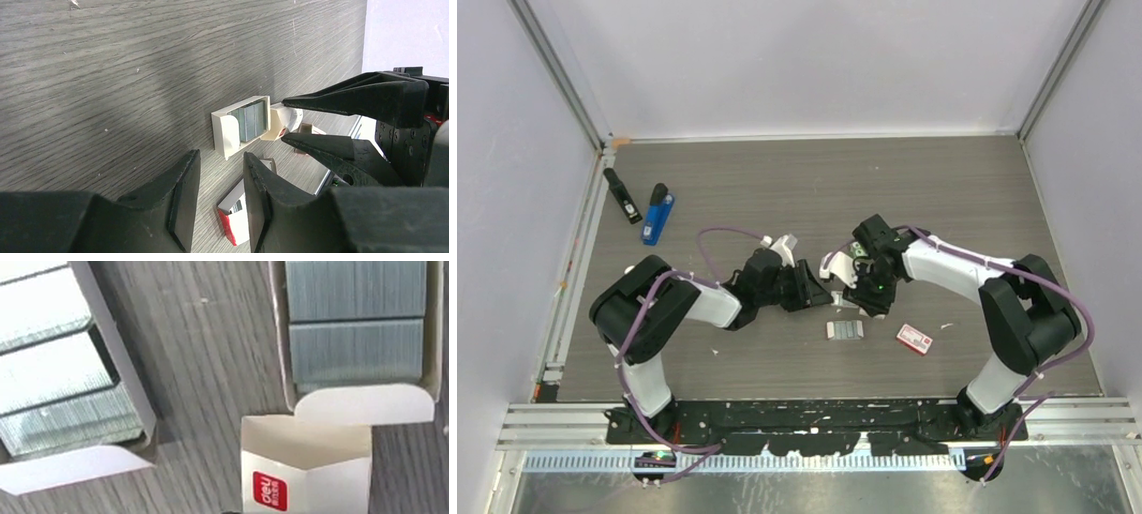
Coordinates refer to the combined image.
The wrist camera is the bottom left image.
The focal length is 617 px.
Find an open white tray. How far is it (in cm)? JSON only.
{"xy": [352, 261], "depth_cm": 11.2}
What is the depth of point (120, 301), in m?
0.132
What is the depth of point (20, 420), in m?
0.135
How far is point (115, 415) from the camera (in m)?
0.134
